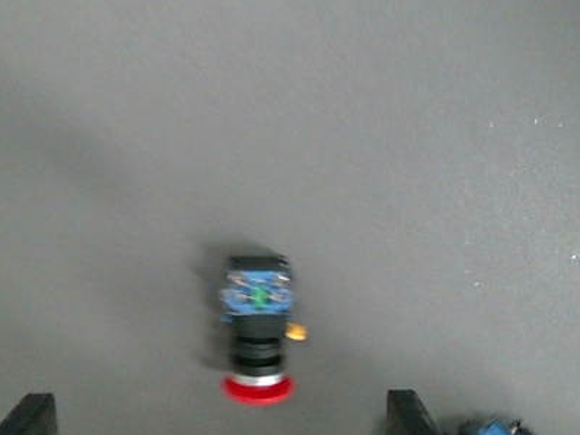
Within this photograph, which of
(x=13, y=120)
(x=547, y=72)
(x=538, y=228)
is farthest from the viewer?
(x=538, y=228)

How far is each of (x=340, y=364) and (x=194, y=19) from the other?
21.1 centimetres

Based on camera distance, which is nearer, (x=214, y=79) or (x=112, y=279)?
(x=214, y=79)

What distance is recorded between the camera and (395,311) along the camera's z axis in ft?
1.097

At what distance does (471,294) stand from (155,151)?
0.199m

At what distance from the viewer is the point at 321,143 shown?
306 mm

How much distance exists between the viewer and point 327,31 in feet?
0.957

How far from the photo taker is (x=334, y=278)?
0.326 m

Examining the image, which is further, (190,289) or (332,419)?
(332,419)

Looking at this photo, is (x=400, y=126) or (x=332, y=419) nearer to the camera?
(x=400, y=126)

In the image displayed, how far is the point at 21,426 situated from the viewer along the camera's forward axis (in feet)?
0.415

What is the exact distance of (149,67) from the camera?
287 millimetres

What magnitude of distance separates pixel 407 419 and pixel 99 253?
0.222 meters

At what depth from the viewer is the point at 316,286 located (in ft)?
1.070

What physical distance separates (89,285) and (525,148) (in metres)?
0.254

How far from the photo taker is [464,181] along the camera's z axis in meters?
0.319

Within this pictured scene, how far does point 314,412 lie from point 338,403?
0.016 metres

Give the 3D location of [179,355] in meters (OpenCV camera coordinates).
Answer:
(-0.065, 0.081, 0.328)

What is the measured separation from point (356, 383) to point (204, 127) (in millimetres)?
176

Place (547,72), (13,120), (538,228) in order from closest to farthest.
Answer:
(13,120), (547,72), (538,228)

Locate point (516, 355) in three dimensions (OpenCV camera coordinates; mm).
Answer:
(137, 84, 349)

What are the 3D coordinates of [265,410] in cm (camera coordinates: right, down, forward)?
(-1.5, 11.7, 34.3)

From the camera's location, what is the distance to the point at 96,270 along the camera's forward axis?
0.311 meters
